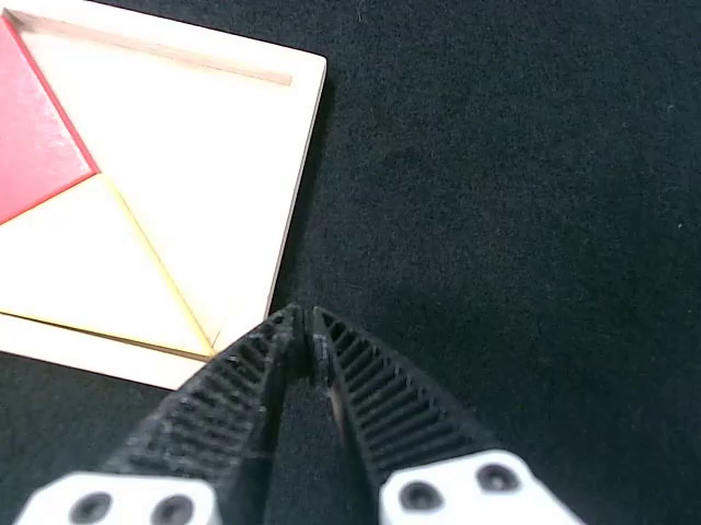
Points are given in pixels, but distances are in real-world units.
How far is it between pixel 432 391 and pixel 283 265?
0.081 meters

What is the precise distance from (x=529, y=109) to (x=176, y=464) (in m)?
0.168

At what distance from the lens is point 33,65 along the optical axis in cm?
17.2

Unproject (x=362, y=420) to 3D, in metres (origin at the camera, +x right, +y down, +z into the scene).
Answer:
(0.003, 0.031, 0.094)

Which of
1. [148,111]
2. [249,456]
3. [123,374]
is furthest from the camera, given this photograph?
[148,111]

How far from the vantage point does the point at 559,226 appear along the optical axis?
0.178 m

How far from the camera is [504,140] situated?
0.602 ft

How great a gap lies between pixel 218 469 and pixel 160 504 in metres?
0.012

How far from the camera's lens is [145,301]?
0.526 ft

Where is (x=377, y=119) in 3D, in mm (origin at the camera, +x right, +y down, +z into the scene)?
(12, -49, 182)

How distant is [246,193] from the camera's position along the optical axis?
0.560 ft

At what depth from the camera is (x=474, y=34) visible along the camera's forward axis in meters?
0.192

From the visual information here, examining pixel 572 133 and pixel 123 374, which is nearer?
pixel 123 374

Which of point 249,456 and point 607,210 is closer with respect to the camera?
point 249,456

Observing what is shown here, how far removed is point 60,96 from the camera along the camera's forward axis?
174mm

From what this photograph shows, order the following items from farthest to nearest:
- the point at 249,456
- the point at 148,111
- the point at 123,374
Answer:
the point at 148,111
the point at 123,374
the point at 249,456

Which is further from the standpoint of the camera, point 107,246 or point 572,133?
point 572,133

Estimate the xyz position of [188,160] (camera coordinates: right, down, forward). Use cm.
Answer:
(-5.4, -3.3, 17.2)

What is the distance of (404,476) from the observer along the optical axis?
0.078 m

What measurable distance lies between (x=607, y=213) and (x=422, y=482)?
5.55 inches

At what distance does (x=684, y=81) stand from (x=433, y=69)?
100 millimetres

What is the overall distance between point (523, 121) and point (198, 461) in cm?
16.0

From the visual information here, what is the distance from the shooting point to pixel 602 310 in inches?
6.78
